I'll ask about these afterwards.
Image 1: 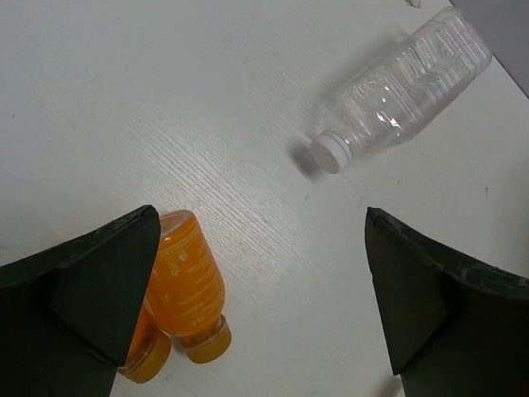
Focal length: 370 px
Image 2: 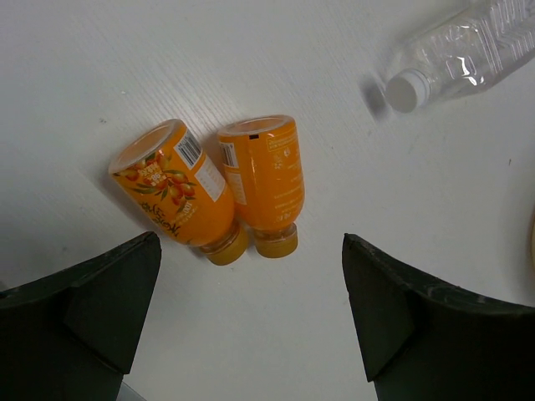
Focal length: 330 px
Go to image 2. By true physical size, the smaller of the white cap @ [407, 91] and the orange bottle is the white cap.
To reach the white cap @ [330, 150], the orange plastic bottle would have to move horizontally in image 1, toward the right.
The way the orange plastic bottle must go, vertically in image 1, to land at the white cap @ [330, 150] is up.
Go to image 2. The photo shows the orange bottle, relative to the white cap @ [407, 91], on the left.
